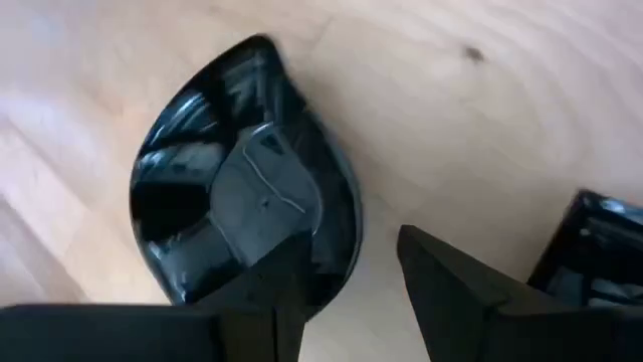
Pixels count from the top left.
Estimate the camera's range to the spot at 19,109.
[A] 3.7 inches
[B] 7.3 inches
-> [B] 7.3 inches
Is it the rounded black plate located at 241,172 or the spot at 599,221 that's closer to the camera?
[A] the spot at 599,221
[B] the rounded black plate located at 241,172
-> [A] the spot at 599,221
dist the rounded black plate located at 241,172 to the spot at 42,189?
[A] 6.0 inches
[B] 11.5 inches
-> [A] 6.0 inches
